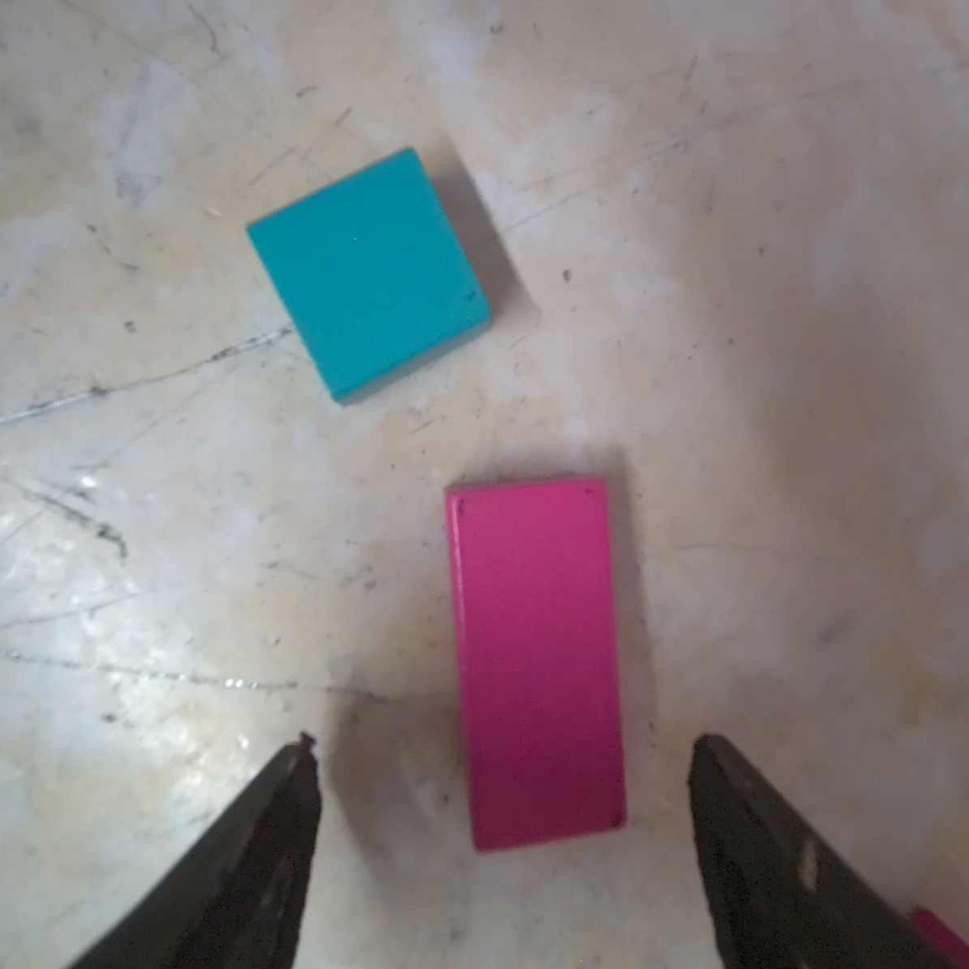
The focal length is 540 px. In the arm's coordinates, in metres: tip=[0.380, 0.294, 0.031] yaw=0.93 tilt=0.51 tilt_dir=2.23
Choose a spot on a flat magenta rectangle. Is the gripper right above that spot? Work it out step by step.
Flat magenta rectangle: at (537, 661)
Spot straight below the gripper: (498, 788)
Error right in the image ≈ 0.007 m
Error up in the image ≈ 0.020 m
Image right, in the arm's axes = (cos(yaw), sin(yaw)) = (cos(0.93), sin(0.93)) = (0.598, 0.802)
Image up, in the arm's axes = (-sin(yaw), cos(yaw)) = (-0.802, 0.598)
Move = error right · image right + error up · image up = 0.007 · (0.598, 0.802) + 0.020 · (-0.802, 0.598) = (-0.012, 0.018) m
New position = tip + move = (0.380, 0.294) + (-0.012, 0.018) = (0.368, 0.312) m
Length of the move = √((-0.012)² + 0.018²) = 0.022 m
Lined up (within 0.02 m)? 0.022 ≥ 0.02, so no
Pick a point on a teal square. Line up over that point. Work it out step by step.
Teal square: at (368, 273)
Spot straight below the gripper: (498, 788)
Error right in the image ≈ -0.023 m
Error up in the image ≈ 0.081 m
Image right, in the arm's axes = (cos(yaw), sin(yaw)) = (cos(0.93), sin(0.93)) = (0.598, 0.802)
Image up, in the arm's axes = (-sin(yaw), cos(yaw)) = (-0.802, 0.598)
Move = error right · image right + error up · image up = -0.023 · (0.598, 0.802) + 0.081 · (-0.802, 0.598) = (-0.079, 0.030) m
New position = tip + move = (0.380, 0.294) + (-0.079, 0.030) = (0.301, 0.324) m
Length of the move = √((-0.079)² + 0.030²) = 0.085 m
Lined up before the move (within 0.02 m)? 0.085 ≥ 0.02, so no
